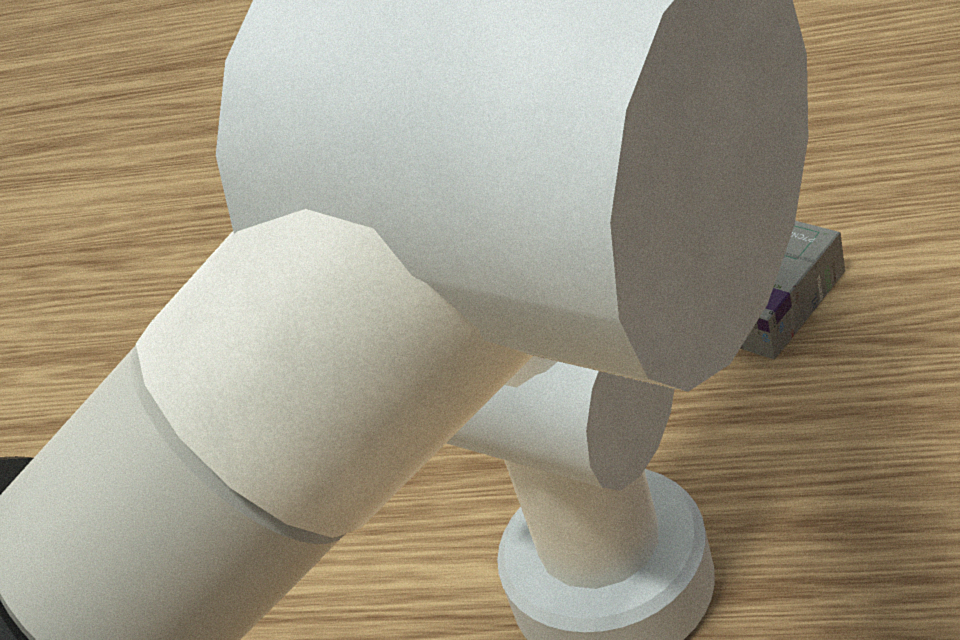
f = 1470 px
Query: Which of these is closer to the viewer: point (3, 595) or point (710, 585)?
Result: point (3, 595)
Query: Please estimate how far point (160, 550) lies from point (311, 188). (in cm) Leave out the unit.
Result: 6.7
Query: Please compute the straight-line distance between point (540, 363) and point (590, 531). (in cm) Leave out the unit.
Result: 9.4
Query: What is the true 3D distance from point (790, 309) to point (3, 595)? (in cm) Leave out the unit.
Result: 53.2
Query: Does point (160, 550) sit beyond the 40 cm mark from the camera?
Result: no
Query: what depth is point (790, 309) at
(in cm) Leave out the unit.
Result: 72.9
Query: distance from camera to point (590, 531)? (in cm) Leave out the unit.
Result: 58.7
